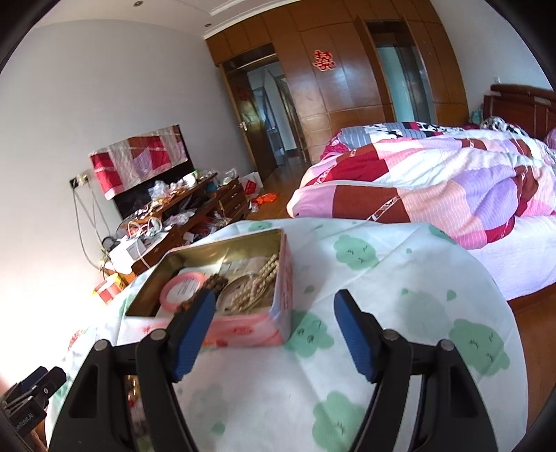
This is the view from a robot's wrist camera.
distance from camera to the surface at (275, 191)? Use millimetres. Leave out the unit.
2668
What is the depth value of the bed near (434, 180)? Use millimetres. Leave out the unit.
417
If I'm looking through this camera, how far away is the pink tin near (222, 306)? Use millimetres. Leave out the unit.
245
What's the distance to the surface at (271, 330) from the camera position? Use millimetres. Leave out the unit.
170
